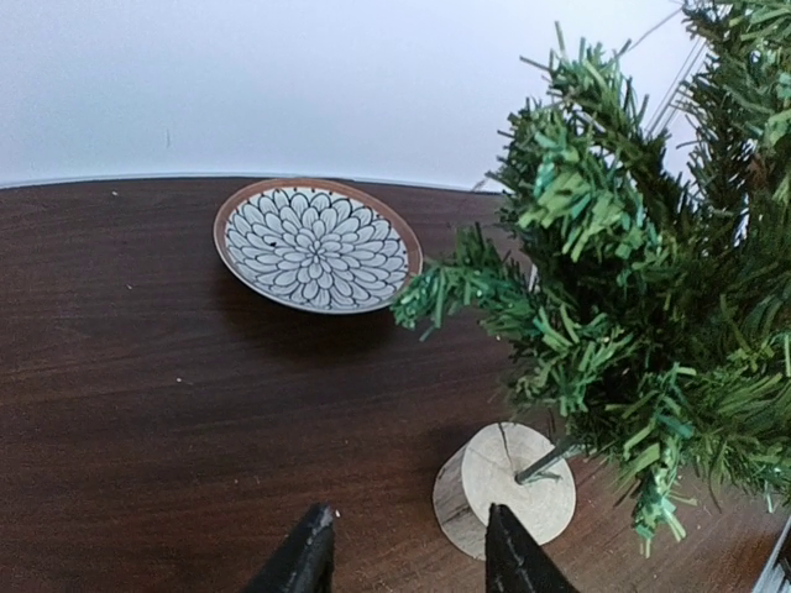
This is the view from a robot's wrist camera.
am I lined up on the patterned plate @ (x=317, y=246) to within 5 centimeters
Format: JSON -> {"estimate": false}
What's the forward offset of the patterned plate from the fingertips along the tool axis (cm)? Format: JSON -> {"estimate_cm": 34.3}
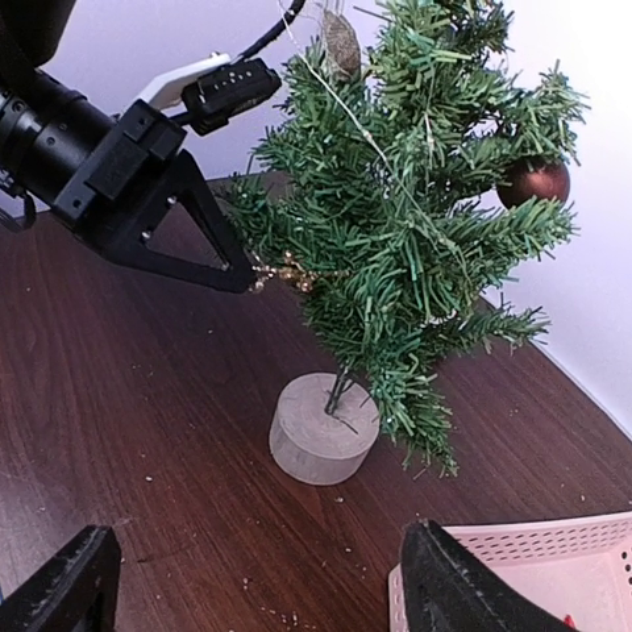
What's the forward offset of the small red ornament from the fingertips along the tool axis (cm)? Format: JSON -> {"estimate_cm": 13.8}
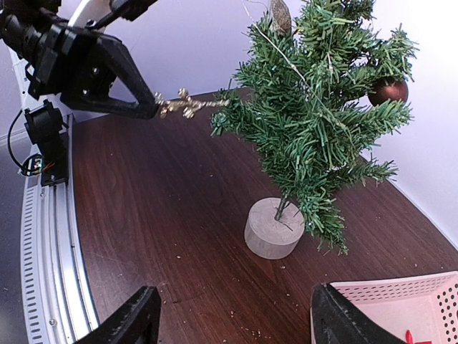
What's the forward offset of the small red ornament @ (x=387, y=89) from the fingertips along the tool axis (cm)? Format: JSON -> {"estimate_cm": 13.3}
